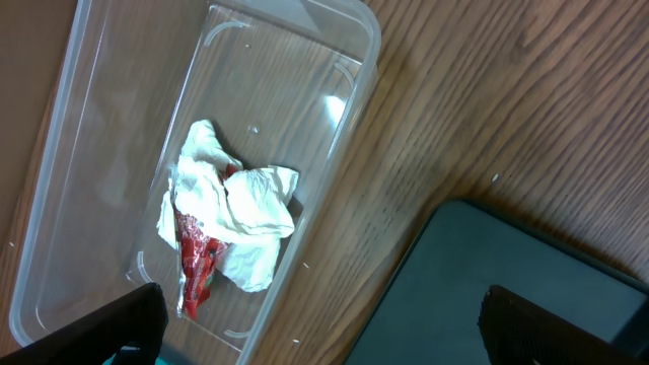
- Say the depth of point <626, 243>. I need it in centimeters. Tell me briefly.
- From where the picture was taken, point <626, 243> is about 22.2 centimeters away.
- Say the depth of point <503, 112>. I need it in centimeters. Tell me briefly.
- From where the picture was taken, point <503, 112> is about 23.2 centimeters away.
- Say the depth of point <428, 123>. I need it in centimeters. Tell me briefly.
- From where the picture was taken, point <428, 123> is about 24.7 centimeters away.
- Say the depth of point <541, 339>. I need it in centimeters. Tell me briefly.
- From where the picture was taken, point <541, 339> is about 6.9 centimeters away.
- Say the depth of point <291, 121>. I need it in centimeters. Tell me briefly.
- From where the picture was taken, point <291, 121> is about 27.7 centimeters away.
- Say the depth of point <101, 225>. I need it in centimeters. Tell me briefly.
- From where the picture was taken, point <101, 225> is about 30.0 centimeters away.
